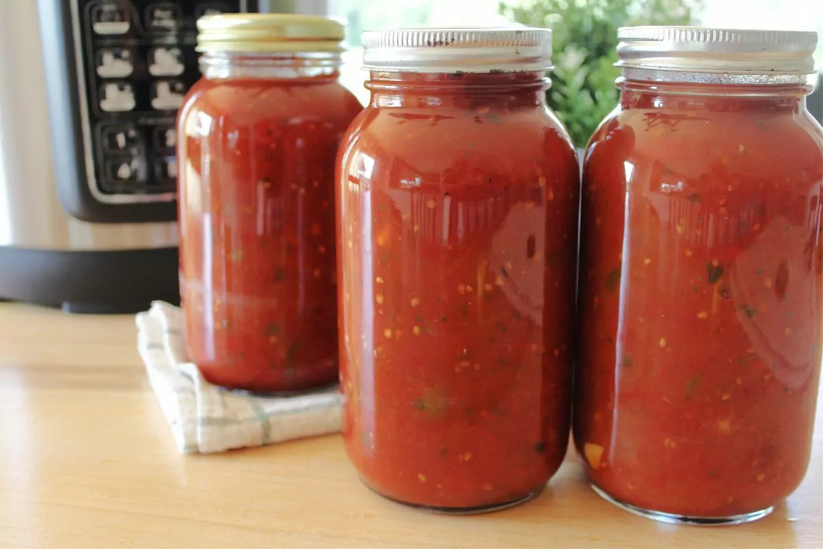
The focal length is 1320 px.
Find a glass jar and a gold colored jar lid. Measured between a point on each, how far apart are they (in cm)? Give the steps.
Glass jar: pixel (456, 269), depth ≈ 52.0 cm
Gold colored jar lid: pixel (269, 33), depth ≈ 61.6 cm
Gap in the image plane ≈ 13.8 cm
Depth gap = 61.6 − 52.0 = 9.6 cm
Straight-line distance = √(gap in the image plane² + depth gap²) = √(13.8² + 9.6²) = 16.8 cm
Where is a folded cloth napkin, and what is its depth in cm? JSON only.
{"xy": [219, 405], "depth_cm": 62.1}
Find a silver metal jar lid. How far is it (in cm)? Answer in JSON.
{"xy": [719, 53], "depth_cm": 49.9}
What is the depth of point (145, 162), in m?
0.742
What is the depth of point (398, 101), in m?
0.534
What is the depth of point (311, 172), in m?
0.625
